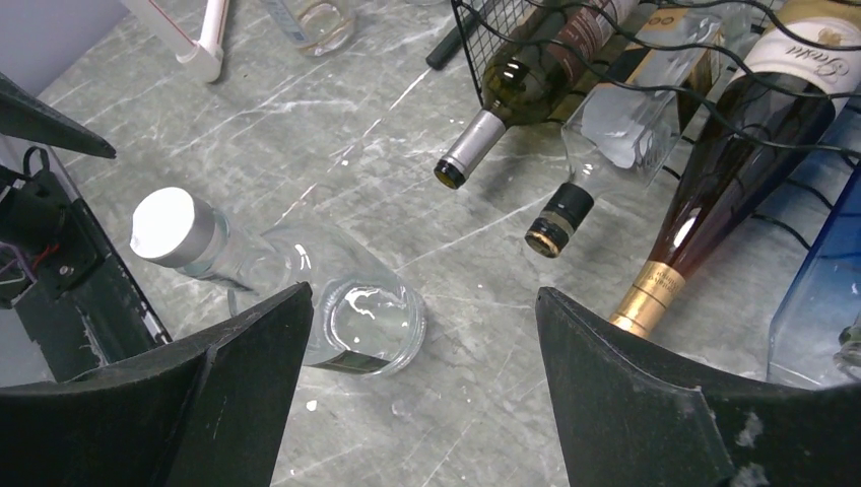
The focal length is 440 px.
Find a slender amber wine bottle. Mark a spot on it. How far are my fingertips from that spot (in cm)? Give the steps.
Where the fingertips would meet: at (421, 296), depth ≈ 14.9 cm
Slender amber wine bottle: at (533, 71), depth ≈ 37.0 cm
Ahead = object depth − fingertip depth = 37.0 − 14.9 = 22.1 cm
Right of the fingertips ≈ 8.6 cm
Down from the fingertips ≈ -16.2 cm
Total distance = √(ahead² + right² + down²) = √(22.1² + 8.6² + (-16.2)²) = 28.7 cm
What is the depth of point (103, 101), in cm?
61.9
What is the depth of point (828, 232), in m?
0.278
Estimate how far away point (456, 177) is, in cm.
36.9
